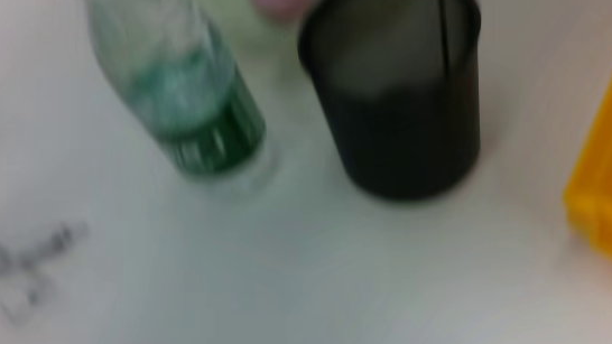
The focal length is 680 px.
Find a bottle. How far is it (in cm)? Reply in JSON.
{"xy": [164, 57], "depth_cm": 30.0}
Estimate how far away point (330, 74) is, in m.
0.349
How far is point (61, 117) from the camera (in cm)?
46.9
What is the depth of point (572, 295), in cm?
33.3
